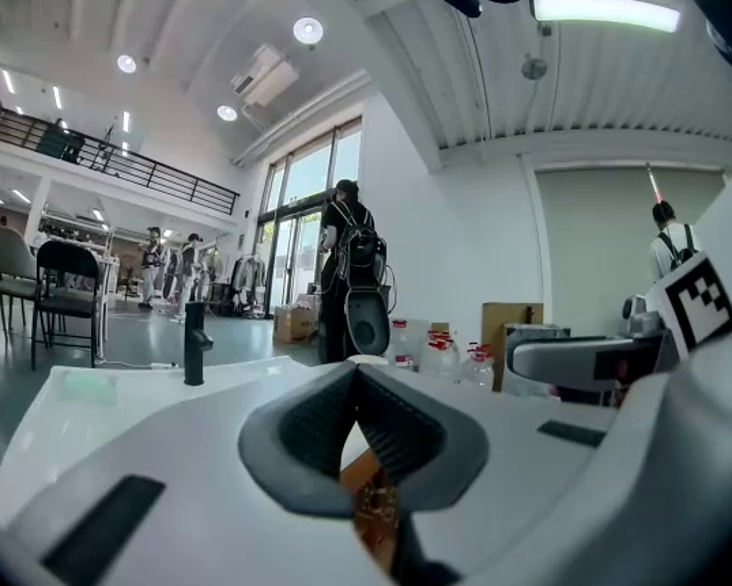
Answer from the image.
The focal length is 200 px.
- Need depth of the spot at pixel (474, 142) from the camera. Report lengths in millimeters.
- 1947 mm
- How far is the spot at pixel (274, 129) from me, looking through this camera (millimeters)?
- 3816 mm
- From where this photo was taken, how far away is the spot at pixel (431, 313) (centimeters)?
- 224.6 cm
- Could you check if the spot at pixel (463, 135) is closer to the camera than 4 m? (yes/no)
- yes
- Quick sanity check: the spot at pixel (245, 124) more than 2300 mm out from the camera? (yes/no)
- yes
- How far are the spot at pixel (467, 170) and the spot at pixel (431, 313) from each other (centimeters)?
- 176.3 cm
